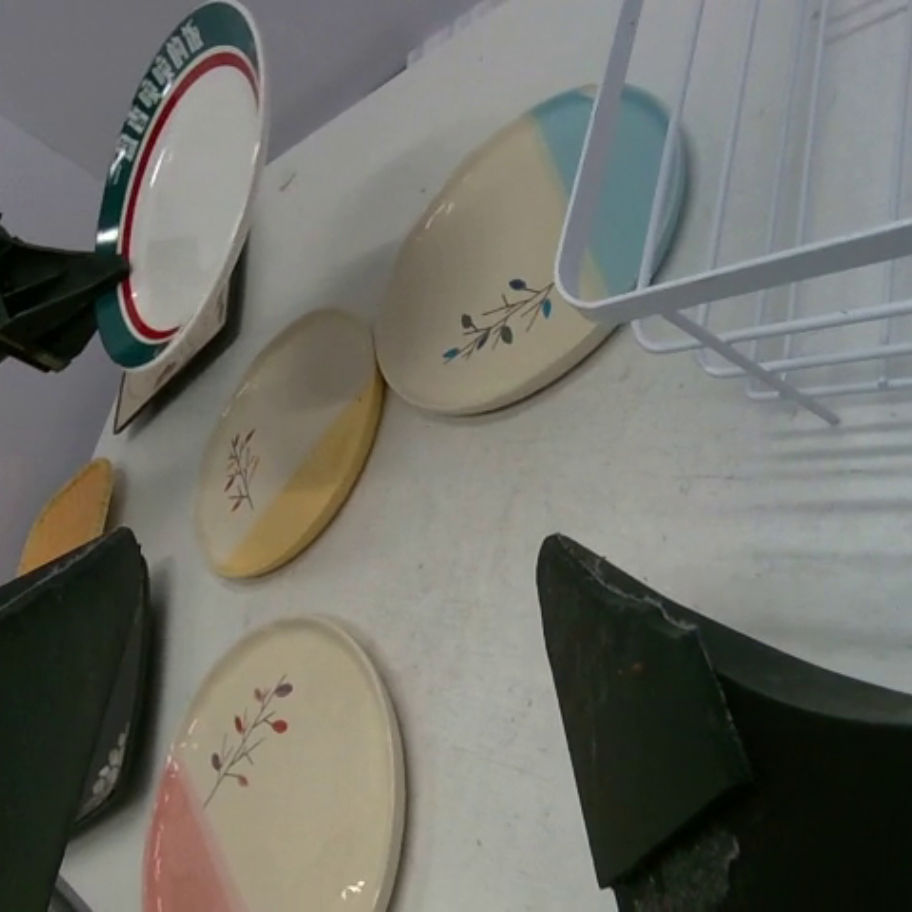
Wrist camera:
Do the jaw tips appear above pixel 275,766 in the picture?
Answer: Yes.
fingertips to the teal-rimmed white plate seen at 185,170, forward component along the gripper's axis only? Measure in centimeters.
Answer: 31.8 cm forward.
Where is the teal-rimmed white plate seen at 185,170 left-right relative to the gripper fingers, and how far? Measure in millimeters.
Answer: Maybe 101 mm to the left.
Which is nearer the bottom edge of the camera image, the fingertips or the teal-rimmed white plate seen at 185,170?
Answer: The fingertips are nearer the bottom of the camera image than the teal-rimmed white plate seen at 185,170.
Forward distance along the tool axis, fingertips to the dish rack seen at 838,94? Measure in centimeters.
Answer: 23.9 cm forward.
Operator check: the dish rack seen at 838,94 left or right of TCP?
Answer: right
